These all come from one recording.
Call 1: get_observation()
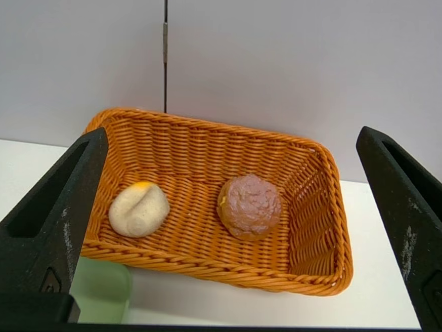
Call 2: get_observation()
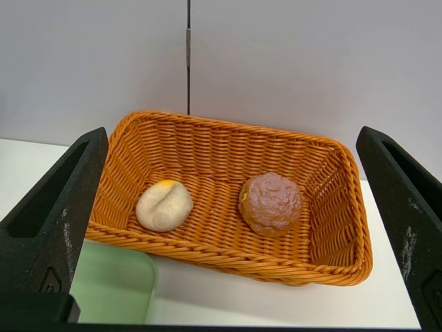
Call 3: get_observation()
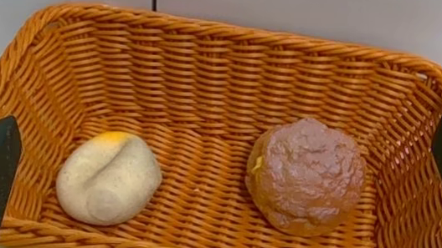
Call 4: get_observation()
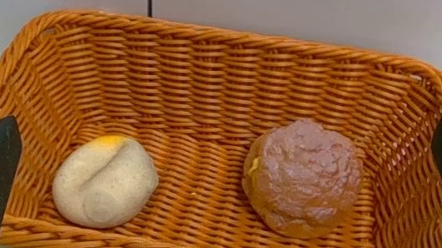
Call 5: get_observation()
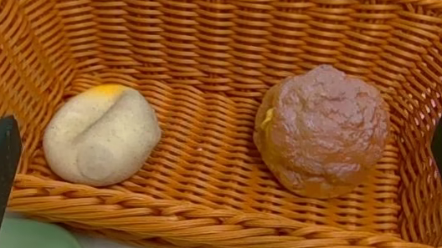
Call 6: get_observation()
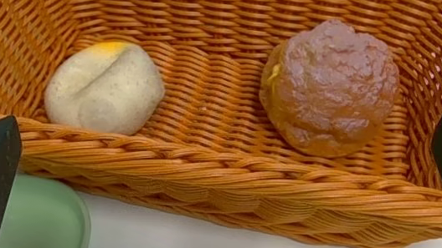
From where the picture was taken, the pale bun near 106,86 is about 0.293 m away.
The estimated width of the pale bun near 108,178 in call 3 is 0.067 m.
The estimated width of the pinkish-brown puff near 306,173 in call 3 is 0.073 m.
